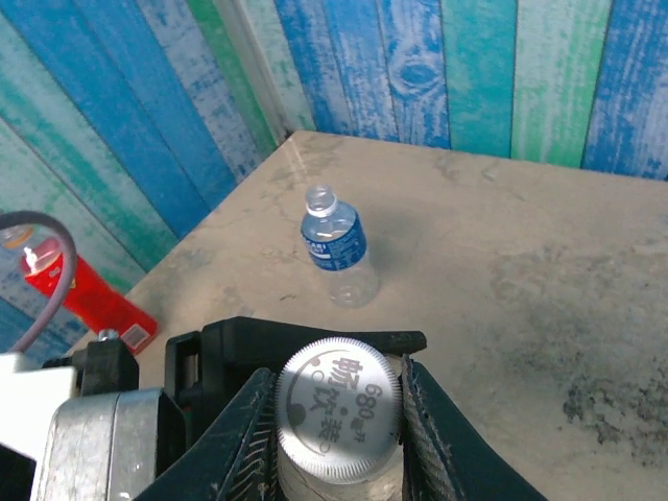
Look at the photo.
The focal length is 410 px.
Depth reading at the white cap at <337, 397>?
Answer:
0.08 meters
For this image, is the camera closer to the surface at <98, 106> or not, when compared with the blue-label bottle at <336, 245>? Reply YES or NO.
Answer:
NO
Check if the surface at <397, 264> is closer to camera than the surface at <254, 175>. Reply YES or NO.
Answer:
YES
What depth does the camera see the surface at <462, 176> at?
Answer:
0.59 meters
